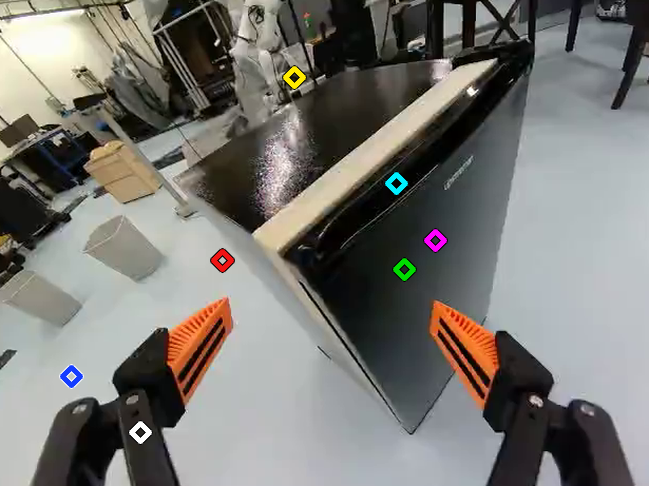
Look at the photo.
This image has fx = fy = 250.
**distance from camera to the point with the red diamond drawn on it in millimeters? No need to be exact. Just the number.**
1588

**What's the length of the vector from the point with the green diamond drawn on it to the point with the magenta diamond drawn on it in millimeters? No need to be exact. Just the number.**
67

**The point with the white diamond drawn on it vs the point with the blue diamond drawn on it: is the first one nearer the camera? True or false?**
True.

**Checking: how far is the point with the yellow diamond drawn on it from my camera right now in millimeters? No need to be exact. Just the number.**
2236

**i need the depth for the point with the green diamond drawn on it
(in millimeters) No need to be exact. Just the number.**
304

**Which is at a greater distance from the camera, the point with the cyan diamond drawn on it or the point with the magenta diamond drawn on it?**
point with the magenta diamond drawn on it

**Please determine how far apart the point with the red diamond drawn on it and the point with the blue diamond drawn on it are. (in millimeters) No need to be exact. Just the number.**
963

